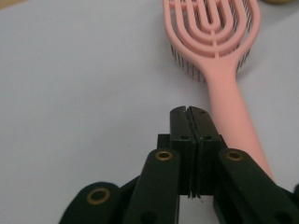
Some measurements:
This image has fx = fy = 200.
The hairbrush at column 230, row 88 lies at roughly 13 centimeters from the camera.
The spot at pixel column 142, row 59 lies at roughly 19 centimeters from the camera.
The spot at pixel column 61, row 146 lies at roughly 16 centimeters from the camera.
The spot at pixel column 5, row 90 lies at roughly 19 centimeters from the camera.
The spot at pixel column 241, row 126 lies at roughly 11 centimeters from the camera.
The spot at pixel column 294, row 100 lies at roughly 15 centimeters from the camera.
